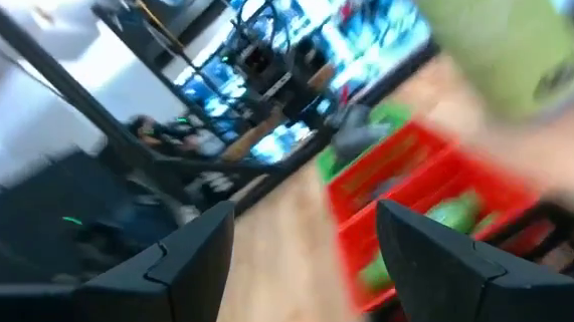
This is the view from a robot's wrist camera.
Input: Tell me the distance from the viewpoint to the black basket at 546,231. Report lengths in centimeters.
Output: The depth is 21.5cm.
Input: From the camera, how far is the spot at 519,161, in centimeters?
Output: About 32.4cm.
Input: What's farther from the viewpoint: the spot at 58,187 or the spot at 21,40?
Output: It would be the spot at 58,187.
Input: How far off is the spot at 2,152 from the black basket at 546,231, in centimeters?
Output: Close to 440.9cm.
